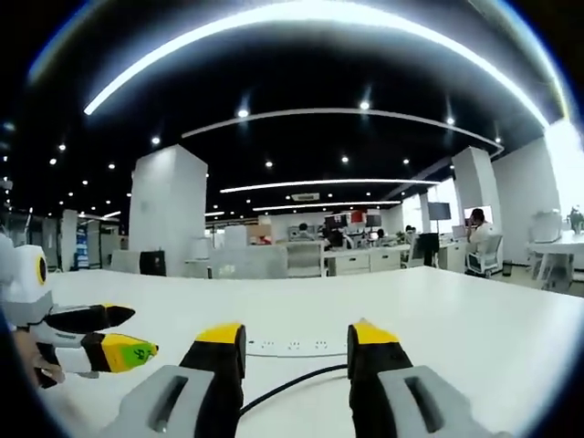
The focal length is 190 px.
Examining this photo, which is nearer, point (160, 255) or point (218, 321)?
point (218, 321)

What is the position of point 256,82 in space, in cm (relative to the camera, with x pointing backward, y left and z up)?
(-194.0, 49.1, 196.4)

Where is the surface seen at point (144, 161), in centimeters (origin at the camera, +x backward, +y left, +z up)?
(-236.5, 251.9, 120.0)

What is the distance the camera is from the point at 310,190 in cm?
485.3

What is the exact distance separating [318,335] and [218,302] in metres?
0.356

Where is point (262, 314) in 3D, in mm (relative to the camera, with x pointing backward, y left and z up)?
(-438, 78, -200)

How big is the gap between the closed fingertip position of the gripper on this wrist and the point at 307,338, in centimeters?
22.3

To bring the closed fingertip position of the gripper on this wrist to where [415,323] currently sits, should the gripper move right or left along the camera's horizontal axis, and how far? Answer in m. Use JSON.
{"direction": "right", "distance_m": 0.220}

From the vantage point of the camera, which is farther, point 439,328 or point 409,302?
point 409,302

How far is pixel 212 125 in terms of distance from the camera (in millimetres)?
2391

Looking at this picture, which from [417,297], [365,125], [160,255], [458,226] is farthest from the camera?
[365,125]

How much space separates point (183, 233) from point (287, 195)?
9.417ft

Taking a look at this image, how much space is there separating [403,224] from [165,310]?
6023 mm

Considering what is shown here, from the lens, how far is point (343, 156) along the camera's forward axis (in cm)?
412.1

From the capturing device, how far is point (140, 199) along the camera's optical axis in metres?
2.325

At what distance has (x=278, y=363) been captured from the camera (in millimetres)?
230

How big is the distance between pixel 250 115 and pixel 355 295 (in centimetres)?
265.3

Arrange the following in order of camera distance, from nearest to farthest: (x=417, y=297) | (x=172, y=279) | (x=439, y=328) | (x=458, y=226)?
(x=439, y=328), (x=417, y=297), (x=172, y=279), (x=458, y=226)

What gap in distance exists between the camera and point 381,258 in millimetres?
2125

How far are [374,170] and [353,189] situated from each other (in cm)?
81.0

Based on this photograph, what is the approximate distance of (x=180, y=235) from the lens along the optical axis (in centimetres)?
254.2

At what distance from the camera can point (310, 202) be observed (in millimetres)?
4900

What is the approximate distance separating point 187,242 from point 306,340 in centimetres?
296.7

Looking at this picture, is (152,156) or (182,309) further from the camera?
(152,156)

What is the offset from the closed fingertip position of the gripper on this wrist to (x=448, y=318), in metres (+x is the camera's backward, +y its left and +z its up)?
(-0.136, -0.294, -0.115)

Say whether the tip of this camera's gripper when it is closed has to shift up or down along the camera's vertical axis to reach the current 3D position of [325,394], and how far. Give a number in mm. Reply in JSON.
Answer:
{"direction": "down", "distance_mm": 124}

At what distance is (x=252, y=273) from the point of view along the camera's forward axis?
109.2 centimetres
